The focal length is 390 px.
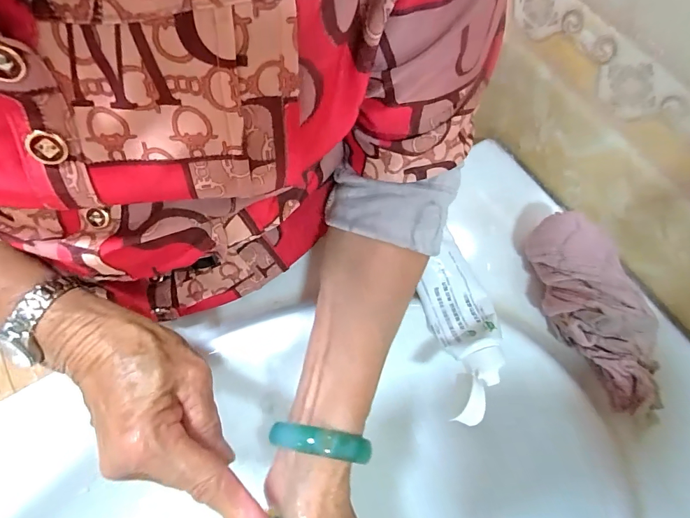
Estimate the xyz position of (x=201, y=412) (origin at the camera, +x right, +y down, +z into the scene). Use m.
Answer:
(-0.082, 0.088, 0.223)

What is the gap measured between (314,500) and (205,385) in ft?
0.290

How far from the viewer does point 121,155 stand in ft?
0.499

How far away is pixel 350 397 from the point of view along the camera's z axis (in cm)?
23.2

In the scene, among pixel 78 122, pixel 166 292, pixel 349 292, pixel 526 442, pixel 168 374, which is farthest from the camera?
pixel 526 442

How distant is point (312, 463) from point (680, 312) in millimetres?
338

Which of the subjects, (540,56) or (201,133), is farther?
(540,56)

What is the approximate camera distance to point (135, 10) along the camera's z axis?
116mm

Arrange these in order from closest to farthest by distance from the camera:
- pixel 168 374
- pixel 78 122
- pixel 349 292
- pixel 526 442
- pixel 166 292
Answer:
pixel 78 122
pixel 168 374
pixel 349 292
pixel 166 292
pixel 526 442

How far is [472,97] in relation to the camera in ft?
0.685

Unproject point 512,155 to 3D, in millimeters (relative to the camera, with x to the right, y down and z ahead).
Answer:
(177, -109, 412)

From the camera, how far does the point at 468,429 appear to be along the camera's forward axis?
0.341 meters

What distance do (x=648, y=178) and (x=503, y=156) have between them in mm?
137

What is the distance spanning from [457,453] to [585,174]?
10.83 inches

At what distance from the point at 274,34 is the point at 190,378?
18.1cm

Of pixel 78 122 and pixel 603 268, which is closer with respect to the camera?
pixel 78 122

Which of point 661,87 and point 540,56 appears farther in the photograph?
point 540,56

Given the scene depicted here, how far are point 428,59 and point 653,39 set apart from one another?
0.645 feet

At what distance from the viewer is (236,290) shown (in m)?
0.299

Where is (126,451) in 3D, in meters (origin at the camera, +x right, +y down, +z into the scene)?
(-0.108, 0.095, 0.193)

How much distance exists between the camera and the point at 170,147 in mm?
152

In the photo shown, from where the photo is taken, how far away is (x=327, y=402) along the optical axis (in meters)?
0.234

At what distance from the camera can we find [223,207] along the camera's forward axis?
0.203 m
